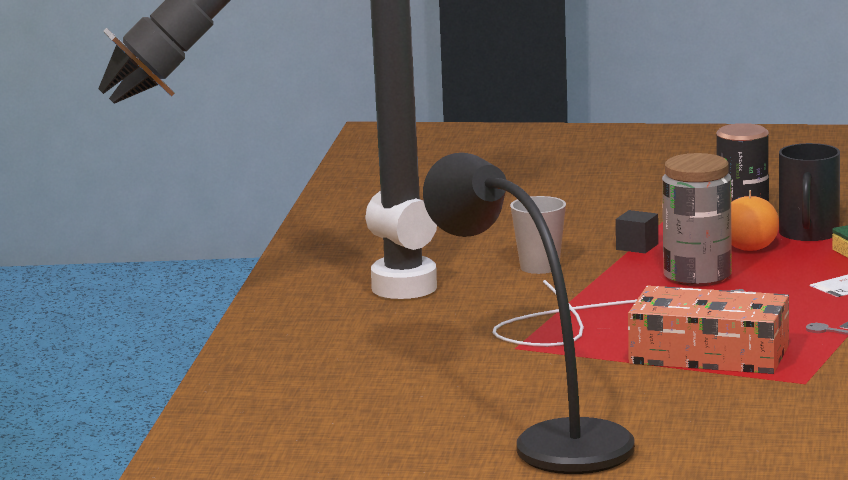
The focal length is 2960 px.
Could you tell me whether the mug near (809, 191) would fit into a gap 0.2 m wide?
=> Yep.
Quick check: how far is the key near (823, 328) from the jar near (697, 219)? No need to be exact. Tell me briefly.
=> About 0.2 m, straight-line.
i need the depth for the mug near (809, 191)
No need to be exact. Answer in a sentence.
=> It's 3.7 m away.
